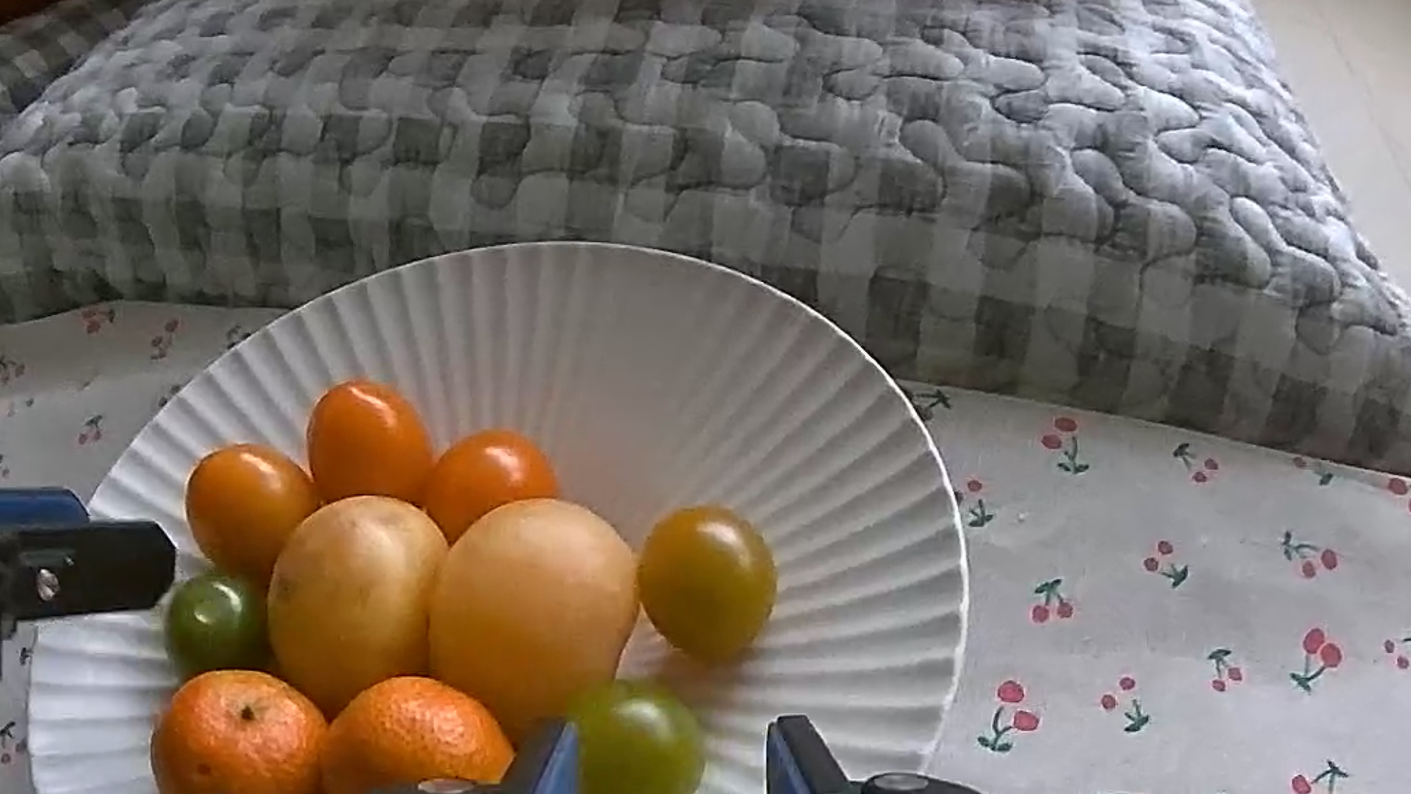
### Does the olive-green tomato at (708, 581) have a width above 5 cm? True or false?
False

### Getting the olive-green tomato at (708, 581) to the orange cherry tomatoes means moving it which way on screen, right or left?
Left

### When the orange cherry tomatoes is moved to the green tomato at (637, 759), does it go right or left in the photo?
Right

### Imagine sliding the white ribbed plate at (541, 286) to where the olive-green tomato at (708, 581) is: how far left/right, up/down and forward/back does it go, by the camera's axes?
4.3 cm right, 7.5 cm down, 7.1 cm back

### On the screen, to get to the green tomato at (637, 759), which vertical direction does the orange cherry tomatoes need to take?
Down

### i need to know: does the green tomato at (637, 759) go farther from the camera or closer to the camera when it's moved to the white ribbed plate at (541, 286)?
Farther

